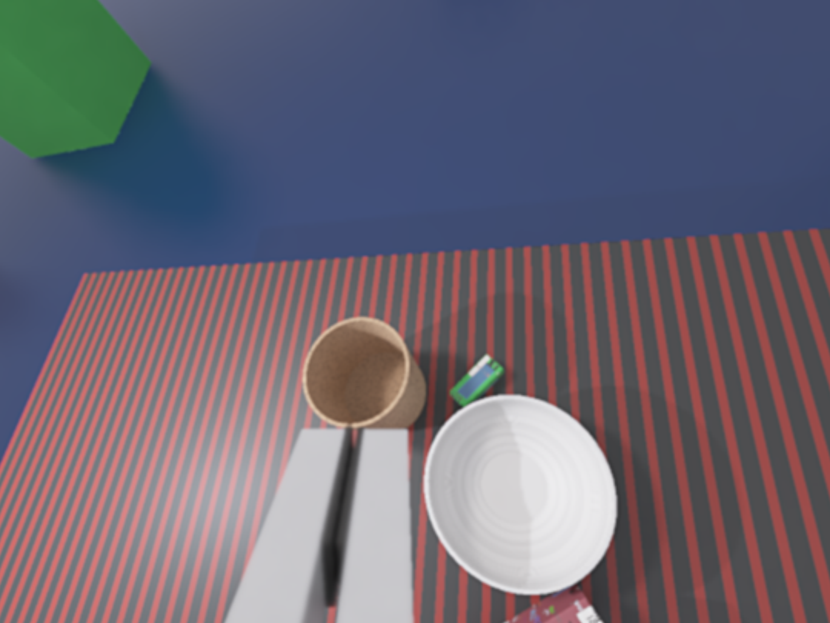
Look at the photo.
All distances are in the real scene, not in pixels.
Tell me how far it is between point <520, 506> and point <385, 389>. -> 16.6 cm
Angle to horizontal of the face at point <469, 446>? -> 39 deg
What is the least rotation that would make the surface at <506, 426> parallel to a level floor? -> 40 deg
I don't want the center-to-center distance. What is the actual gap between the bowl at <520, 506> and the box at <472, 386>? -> 1.7 cm
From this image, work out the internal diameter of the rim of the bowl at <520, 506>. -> 13.6 cm
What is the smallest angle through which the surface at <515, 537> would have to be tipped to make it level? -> 32 deg
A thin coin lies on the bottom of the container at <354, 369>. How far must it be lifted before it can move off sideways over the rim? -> 8.3 cm
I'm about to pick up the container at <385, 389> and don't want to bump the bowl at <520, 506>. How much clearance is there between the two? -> 3.6 cm
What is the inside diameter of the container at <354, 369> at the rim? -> 9.3 cm
